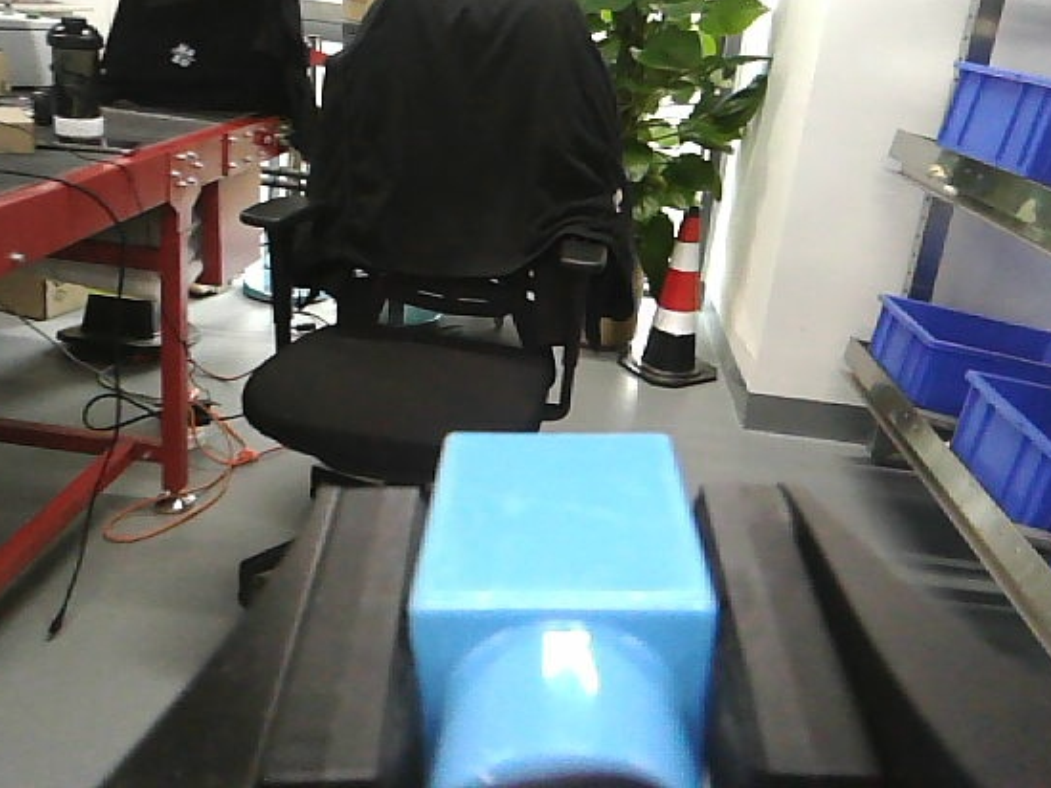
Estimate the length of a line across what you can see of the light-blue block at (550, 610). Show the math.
Real size ≈ 2.8 cm
Edge pixels: (410, 610), (715, 610)
Size in the image = 715 − 410 = 305 px
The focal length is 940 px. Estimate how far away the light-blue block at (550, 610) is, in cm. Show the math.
Distance = focal length × real size / size in the image = 940 × 2.8 / 305 = 8.6 cm
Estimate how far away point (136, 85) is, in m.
2.196
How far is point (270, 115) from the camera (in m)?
2.245
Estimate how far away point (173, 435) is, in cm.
191.2
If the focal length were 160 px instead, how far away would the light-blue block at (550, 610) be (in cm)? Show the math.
Distance = focal length × real size / size in the image = 160 × 2.8 / 305 = 1.5 cm
